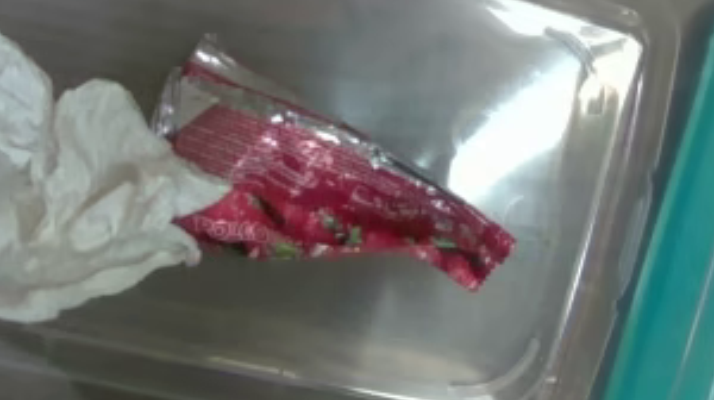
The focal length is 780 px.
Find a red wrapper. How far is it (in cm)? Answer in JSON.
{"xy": [329, 198], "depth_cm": 25.9}
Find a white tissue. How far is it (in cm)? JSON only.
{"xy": [74, 186], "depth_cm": 23.9}
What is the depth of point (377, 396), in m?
0.305
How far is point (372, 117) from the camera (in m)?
0.291
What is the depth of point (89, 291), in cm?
26.7
